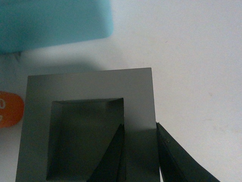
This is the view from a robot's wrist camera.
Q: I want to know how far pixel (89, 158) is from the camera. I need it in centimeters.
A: 10.5 cm
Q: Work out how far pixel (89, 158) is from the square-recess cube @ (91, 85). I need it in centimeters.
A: 5.1 cm
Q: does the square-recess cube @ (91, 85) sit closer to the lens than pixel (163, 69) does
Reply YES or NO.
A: YES
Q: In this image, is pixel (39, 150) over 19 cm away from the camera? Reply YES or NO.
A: NO
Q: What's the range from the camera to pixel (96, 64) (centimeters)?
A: 20.3 cm
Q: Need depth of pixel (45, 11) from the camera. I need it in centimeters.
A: 13.4 cm
